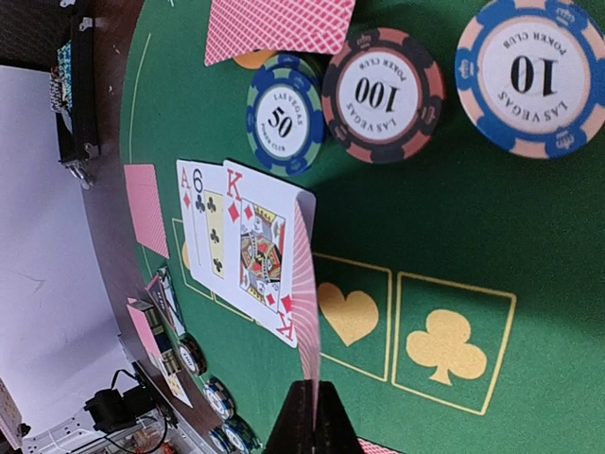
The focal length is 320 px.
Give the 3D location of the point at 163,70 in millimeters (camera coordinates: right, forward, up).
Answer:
(-100, 189, 106)

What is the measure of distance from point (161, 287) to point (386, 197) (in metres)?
0.231

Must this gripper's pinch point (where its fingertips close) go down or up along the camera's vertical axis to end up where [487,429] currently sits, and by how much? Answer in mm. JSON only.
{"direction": "down", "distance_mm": 28}

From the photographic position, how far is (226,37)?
0.128m

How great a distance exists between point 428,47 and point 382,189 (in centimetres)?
4.9

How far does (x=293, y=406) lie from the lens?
0.075 m

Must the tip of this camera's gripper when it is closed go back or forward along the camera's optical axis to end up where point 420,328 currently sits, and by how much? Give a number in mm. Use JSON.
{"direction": "forward", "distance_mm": 17}

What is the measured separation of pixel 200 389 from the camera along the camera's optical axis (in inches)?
12.39

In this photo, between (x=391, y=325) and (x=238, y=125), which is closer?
(x=391, y=325)

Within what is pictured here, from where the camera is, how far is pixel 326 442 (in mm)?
61

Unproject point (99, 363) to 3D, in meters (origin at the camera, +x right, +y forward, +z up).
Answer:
(-0.552, 0.676, -0.370)

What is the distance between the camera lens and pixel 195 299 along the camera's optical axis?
23.9cm

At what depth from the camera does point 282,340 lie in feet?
0.565

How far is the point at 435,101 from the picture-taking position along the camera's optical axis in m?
0.073

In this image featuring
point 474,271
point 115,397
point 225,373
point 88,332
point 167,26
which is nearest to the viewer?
point 474,271

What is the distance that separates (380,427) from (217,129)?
17.6cm

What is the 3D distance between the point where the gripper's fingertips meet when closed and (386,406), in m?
0.060

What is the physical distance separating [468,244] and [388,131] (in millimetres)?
42

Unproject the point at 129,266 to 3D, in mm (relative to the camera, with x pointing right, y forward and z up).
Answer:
(-235, 379, -55)

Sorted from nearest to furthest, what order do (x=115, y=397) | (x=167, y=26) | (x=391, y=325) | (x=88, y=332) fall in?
(x=391, y=325) → (x=167, y=26) → (x=115, y=397) → (x=88, y=332)

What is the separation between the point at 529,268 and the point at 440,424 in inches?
3.20

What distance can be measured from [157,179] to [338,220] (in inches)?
6.84

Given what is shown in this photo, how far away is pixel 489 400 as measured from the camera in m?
0.095

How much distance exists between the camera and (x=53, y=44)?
374mm

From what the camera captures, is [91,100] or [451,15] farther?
[91,100]

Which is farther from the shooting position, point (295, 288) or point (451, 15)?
point (295, 288)

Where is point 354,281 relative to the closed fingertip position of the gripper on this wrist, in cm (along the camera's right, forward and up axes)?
(1.7, 3.3, 3.2)
